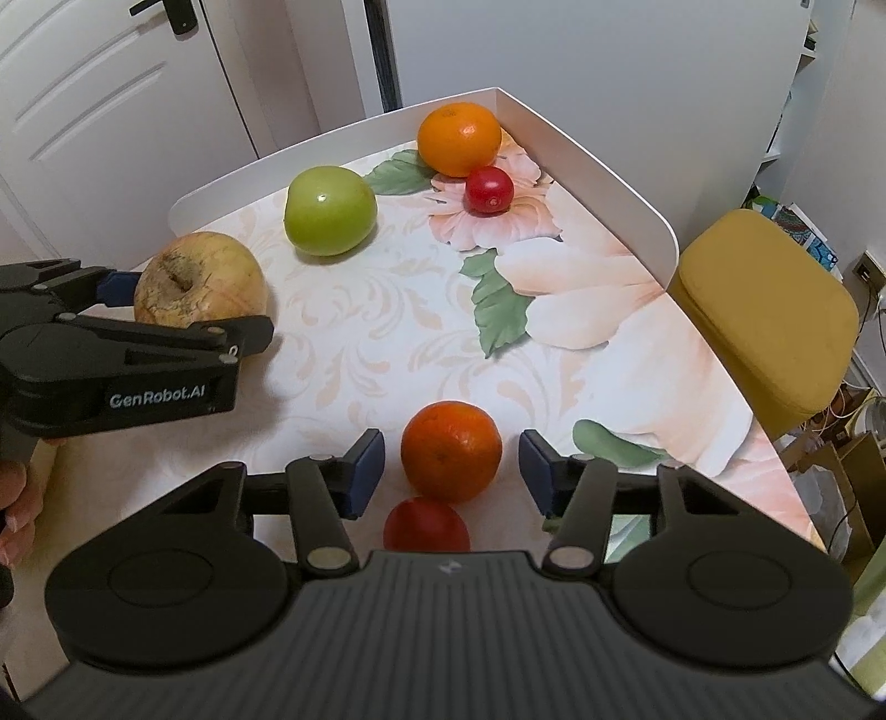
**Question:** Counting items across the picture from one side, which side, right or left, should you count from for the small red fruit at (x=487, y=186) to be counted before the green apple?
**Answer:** right

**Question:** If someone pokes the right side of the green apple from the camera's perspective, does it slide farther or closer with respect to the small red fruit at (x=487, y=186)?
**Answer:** farther

